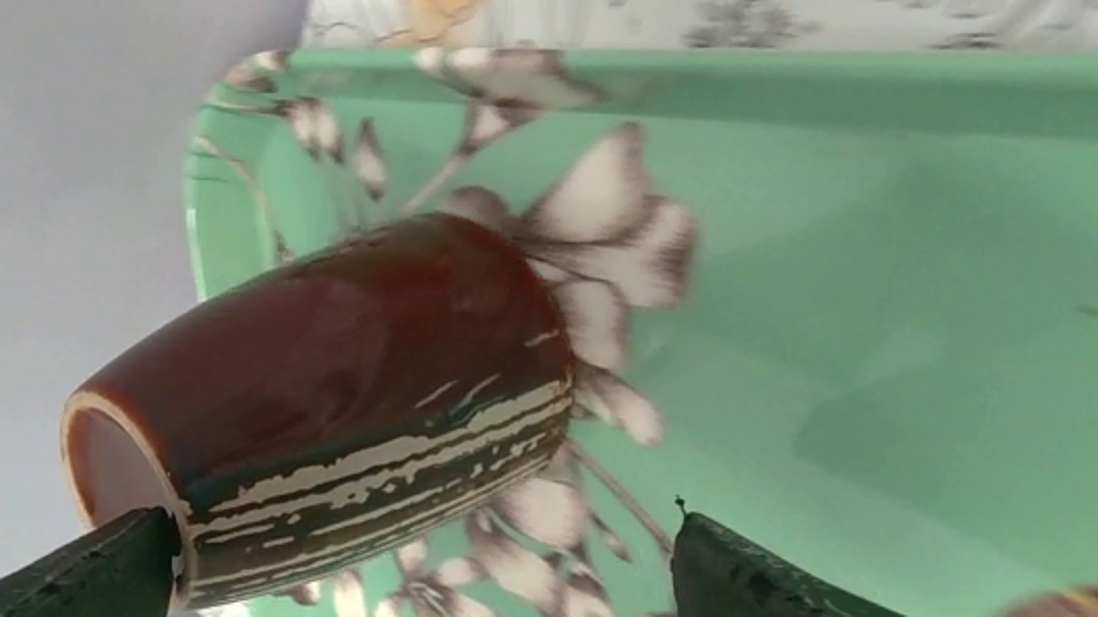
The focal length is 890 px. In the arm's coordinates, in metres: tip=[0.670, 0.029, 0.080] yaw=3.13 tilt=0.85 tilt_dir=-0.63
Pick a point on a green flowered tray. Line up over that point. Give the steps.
Green flowered tray: at (958, 330)
Going straight down, the gripper lands at: (600, 430)
Offset right in the image: about 0.061 m
Offset up in the image: about 0.037 m
Image right, in the arm's axes = (cos(yaw), sin(yaw)) = (cos(3.13), sin(3.13)) = (-1.000, 0.012)
Image up, in the arm's axes = (-sin(yaw), cos(yaw)) = (-0.012, -1.000)
Move = offset right * image right + offset up * image up = 0.061 * (-1.000, 0.012) + 0.037 * (-0.012, -1.000) = (-0.061, -0.036) m
New position = tip + move = (0.670, 0.029) + (-0.061, -0.036) = (0.609, -0.007) m
Distance to move = sqrt((-0.061)^2 + (-0.036)^2) = 0.071 m
Lined up to begin with (within 0.02 m)? 0.071 >= 0.02, so no
